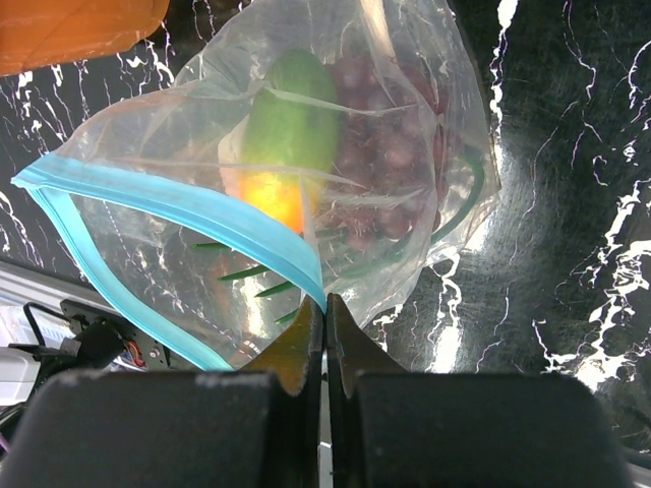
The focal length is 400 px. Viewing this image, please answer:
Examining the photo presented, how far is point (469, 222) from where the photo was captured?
325 mm

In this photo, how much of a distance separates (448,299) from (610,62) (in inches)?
8.46

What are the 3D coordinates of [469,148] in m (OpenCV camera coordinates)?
(0.104, -0.074, 0.295)

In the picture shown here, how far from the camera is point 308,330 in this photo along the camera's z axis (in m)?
0.103

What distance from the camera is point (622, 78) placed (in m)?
0.246

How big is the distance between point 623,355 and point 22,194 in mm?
713

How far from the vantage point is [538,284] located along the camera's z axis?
330mm

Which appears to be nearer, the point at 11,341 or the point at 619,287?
the point at 619,287

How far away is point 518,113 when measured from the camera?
276mm

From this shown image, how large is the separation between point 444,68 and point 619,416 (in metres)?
0.347

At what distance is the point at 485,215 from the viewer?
1.043 feet

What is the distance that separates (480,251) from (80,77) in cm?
42.5

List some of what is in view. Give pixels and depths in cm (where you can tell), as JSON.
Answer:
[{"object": "orange-green mango", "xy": [290, 131]}, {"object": "green chive strands", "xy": [252, 271]}, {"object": "dark purple grapes", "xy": [392, 153], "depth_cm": 29.6}]

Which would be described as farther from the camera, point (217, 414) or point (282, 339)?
point (282, 339)

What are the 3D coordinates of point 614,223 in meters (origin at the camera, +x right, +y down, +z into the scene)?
(0.207, -0.018, 0.286)

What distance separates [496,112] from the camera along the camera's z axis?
28.0cm

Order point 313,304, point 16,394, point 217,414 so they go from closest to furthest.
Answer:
1. point 217,414
2. point 313,304
3. point 16,394

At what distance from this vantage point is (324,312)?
12.4 cm
